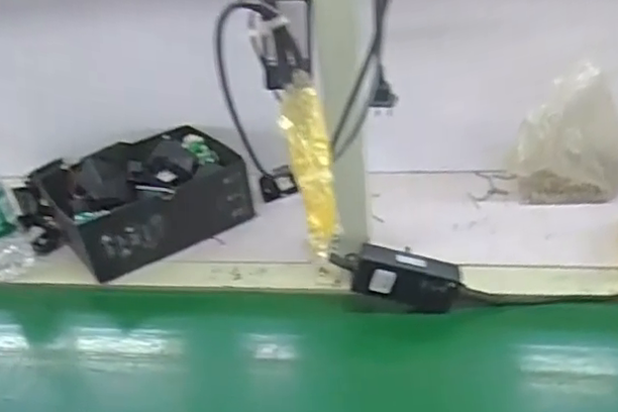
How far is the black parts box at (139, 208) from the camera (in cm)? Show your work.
Opposite edges: (60, 232), (240, 155)
Physical size ≈ 27.3 cm
Apparent size = √((240 − 60)² + (232 − 155)²) = 196 px
Focal length ≈ 640 px
Distance = focal length × physical size / apparent size = 640 × 27.3 / 196 = 89.1 cm
